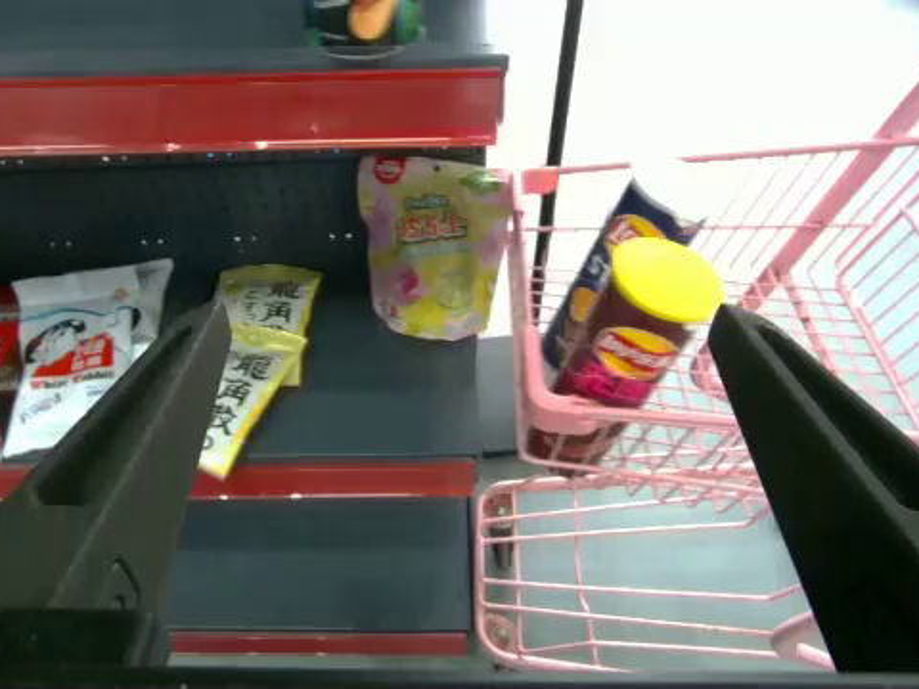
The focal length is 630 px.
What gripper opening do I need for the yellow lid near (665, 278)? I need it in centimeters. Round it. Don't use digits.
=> seven centimetres
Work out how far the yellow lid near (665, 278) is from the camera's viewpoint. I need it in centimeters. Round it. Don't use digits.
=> thirty-eight centimetres
